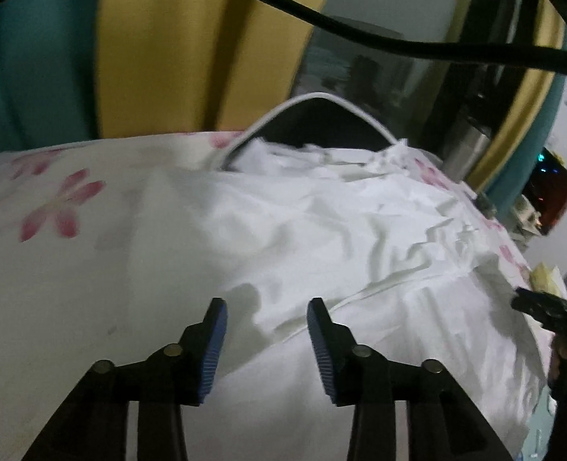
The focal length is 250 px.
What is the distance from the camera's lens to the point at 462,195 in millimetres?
428

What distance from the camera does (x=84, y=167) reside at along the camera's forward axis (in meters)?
0.197

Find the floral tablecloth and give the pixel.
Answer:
(54, 214)

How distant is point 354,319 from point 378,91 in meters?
0.813

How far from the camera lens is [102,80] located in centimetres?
17.0

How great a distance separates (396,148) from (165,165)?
0.287 metres

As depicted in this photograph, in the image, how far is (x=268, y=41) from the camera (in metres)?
0.215

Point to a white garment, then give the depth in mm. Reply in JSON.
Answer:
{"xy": [350, 234], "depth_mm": 227}

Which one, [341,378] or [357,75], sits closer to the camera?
[341,378]

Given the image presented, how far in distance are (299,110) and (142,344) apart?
0.234m

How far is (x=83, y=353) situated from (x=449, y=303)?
0.308 m

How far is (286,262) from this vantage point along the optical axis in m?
0.182

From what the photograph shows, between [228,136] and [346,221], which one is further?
[228,136]

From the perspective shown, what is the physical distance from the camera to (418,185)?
35.2 centimetres

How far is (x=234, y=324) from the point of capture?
0.141m

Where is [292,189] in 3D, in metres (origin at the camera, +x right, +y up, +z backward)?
(0.008, 0.037, -0.223)

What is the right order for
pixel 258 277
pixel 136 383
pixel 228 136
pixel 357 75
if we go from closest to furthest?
pixel 136 383 → pixel 258 277 → pixel 228 136 → pixel 357 75

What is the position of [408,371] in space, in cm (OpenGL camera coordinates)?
(4.4, -4.8, -6.7)

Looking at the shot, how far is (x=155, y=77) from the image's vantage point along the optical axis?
19.9cm
